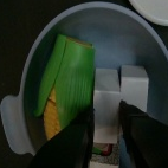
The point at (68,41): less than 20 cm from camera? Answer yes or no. Yes
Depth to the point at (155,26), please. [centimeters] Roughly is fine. 18 cm
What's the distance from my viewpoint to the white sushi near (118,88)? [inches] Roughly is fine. 6 in
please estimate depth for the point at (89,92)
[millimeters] 158 mm
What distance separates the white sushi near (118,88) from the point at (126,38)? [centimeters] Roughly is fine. 3 cm
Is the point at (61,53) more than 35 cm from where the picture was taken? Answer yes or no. No
